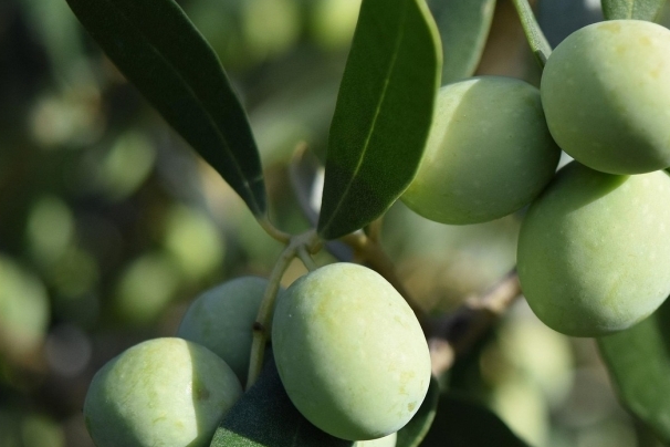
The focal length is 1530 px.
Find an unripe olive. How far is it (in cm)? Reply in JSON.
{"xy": [349, 352], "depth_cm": 18.7}
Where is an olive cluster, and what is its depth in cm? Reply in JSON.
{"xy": [616, 163], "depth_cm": 19.1}
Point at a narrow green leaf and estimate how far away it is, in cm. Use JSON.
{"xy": [157, 51], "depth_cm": 21.3}
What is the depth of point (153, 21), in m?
0.210
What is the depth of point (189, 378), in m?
0.198
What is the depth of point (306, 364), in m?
0.189
